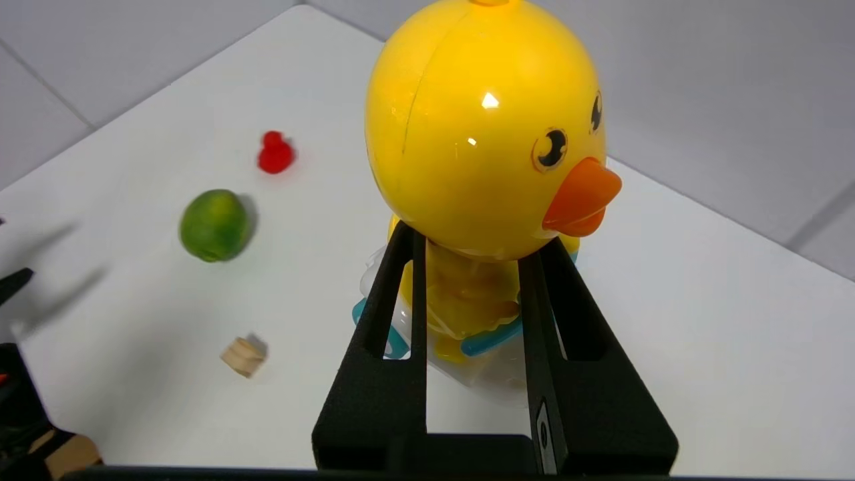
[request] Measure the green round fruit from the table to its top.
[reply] 0.057 m
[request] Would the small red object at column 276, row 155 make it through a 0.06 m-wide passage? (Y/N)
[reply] Y
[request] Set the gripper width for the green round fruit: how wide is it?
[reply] 0.072 m
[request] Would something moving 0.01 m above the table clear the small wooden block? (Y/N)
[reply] N
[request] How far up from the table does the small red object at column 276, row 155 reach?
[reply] 0.042 m
